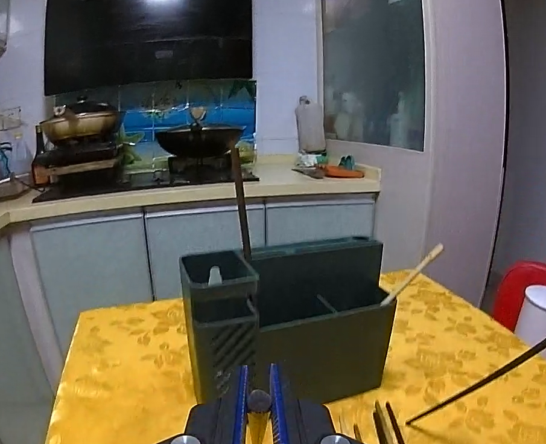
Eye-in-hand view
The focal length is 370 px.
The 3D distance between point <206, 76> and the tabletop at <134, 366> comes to 1.25 m.
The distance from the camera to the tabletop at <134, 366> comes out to 0.43 m.
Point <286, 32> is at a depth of 1.56 m.
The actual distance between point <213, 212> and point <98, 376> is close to 0.74 m.
